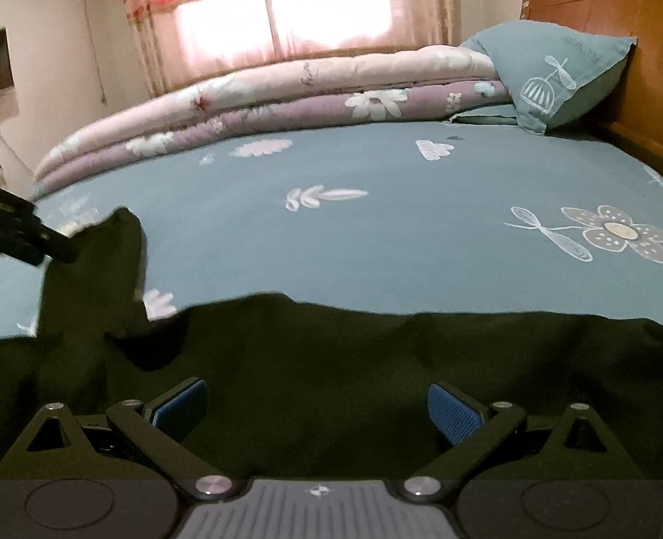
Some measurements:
**Find the distance between the white line drawing located at (563, 79) and the camera.**
61.3 centimeters

**How far is the spot at (216, 433) from me, looking through this camera?**
18.5 centimeters

**Range to the spot at (403, 362)?**
20.0 centimeters

**depth check: the spot at (202, 153) beyond the spot at (71, 108)? (yes/no)**
no

**what depth is the spot at (184, 206) at**
53.9 centimeters

**is the spot at (389, 414) closer than 40 centimeters to the camera
(yes/no)**
yes

**Depth to the spot at (152, 315), please.**
30.1 centimeters

**What's the 3D distance the white line drawing located at (563, 79) to the spot at (216, 433)?**
93.0 centimeters

